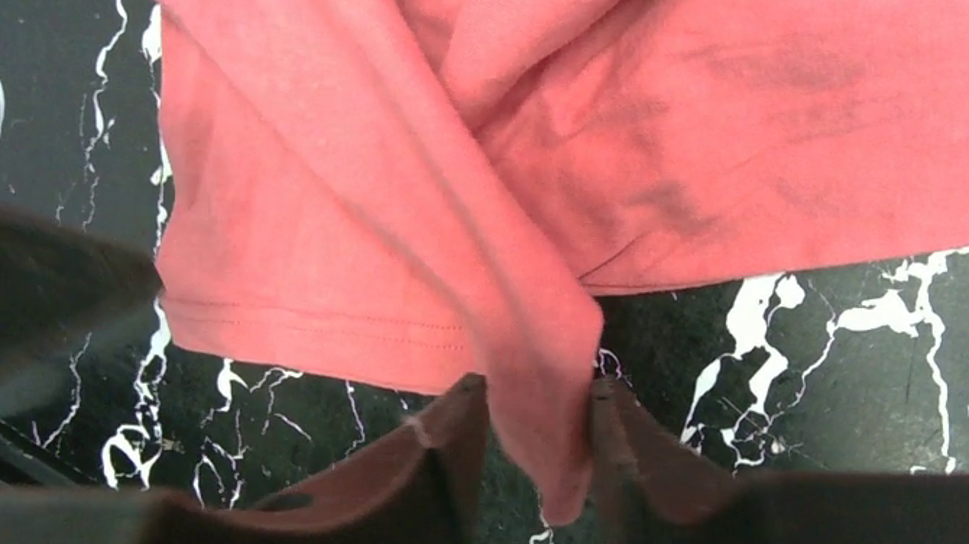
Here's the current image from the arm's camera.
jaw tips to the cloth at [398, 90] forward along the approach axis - 6.4 centimeters
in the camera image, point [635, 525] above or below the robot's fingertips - below
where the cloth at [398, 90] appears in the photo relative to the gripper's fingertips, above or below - above
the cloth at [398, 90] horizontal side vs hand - left
